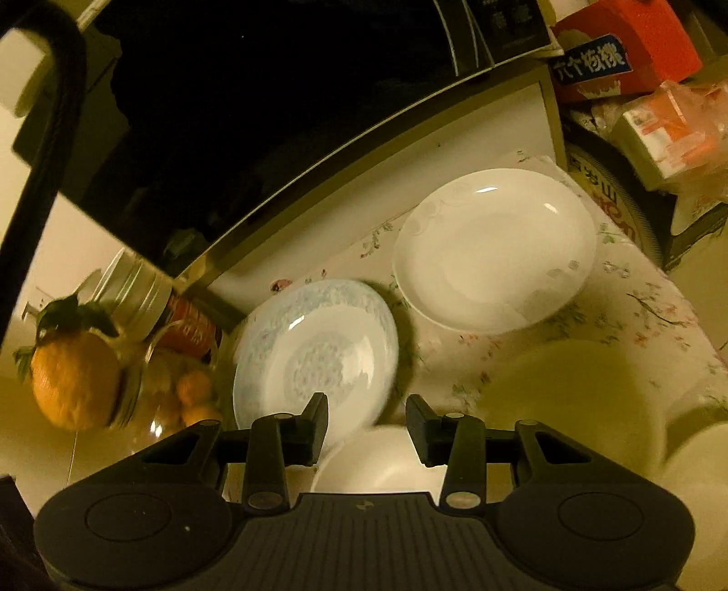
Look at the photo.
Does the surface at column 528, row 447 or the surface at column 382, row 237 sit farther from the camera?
the surface at column 382, row 237

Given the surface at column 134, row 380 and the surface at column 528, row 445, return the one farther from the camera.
the surface at column 134, row 380

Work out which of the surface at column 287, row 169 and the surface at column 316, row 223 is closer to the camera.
the surface at column 287, row 169

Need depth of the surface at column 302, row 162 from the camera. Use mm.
approximately 260 mm

